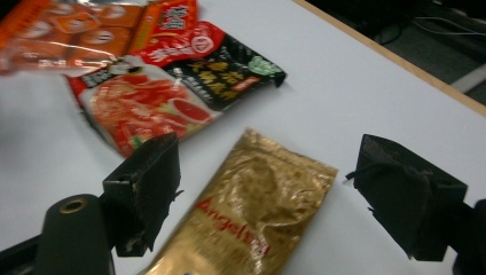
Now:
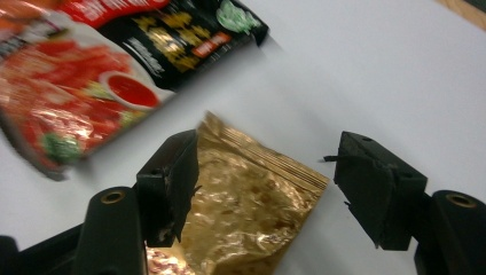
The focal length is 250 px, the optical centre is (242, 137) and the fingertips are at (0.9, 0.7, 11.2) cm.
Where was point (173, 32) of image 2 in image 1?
[216, 74]
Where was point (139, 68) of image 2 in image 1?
[194, 96]
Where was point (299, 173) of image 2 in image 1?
[316, 167]
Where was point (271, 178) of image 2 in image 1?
[296, 170]
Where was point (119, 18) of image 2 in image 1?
[177, 62]
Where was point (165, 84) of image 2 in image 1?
[215, 107]
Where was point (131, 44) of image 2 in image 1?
[187, 80]
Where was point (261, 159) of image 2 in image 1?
[289, 159]
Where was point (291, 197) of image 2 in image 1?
[311, 183]
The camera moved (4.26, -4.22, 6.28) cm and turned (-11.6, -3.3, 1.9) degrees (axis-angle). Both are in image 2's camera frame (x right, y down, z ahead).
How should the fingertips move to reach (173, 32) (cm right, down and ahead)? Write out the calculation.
Match in image 1: (216, 74)
Lens distortion: small
Without the rotation = (216, 74) rotated by (11.6, 3.3, -1.9) degrees = (226, 18)
Disparity in x = 226 - 173 = 53 px
Pixels from centre = 226 - 242 = -16 px
Depth = (focal length · move right - pixels from centre · move ahead) / disparity = (250 · 4.26 - (-16) · 6.28) / 53 = (1065 - (-100.48)) / 53 = 1165.48 / 53 = 22.0 cm
Right of the camera = (x - centre x) · depth / focal length = (173 - 242) · 22.0 / 250 = -6.1 cm
Down from the camera = (y - centre y) · depth / focal length = (32 - 137) · 22.0 / 250 = -9.2 cm
From the fingertips = (right, down, depth) - fingertips = (-6.1, -9.2, 22.0) - (0.9, 0.7, 11.2) = (-7.0, -9.9, 10.8) cm
Between the fingers? no
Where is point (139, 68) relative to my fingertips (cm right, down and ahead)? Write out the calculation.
Match in image 1: (194, 96)
Lens distortion: small
Without the rotation = (194, 96) rotated by (11.6, 3.3, -1.9) degrees = (204, 44)
Disparity in x = 204 - 139 = 65 px
Pixels from centre = 204 - 242 = -38 px
Depth = (focal length · move right - pixels from centre · move ahead) / disparity = (250 · 4.26 - (-38) · 6.28) / 65 = (1065 - (-238.64)) / 65 = 1303.64 / 65 = 20.1 cm
Right of the camera = (x - centre x) · depth / focal length = (139 - 242) · 20.1 / 250 = -8.3 cm
Down from the camera = (y - centre y) · depth / focal length = (68 - 137) · 20.1 / 250 = -5.5 cm
From the fingertips = (right, down, depth) - fingertips = (-8.3, -5.5, 20.1) - (0.9, 0.7, 11.2) = (-9.2, -6.2, 8.9) cm
Between the fingers? no
